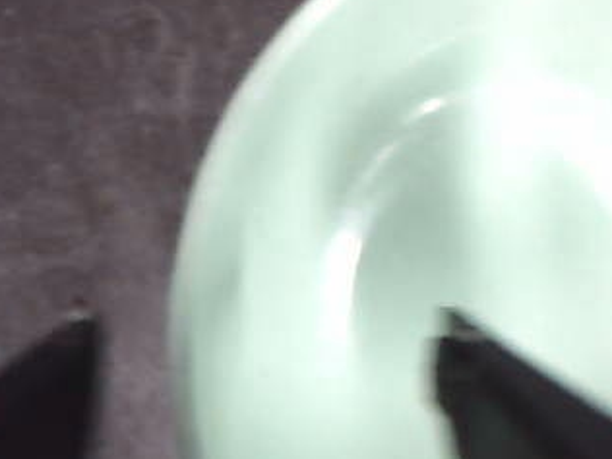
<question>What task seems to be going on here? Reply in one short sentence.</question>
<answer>A gripper seems to be reaching over a dish, perhaps to pick it up.</answer>
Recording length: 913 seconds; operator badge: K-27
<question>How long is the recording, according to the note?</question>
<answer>913 seconds</answer>
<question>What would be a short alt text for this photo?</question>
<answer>Pale green dish on a dark surface</answer>
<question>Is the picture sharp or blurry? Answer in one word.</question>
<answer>Blurry</answer>
<question>Range to the bowl at x=545, y=124?</question>
<answer>7.5 inches</answer>
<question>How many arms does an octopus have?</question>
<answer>Eight arms</answer>
<question>Give me the range from the camera to the spot at x=527, y=47.</question>
<answer>7.1 inches</answer>
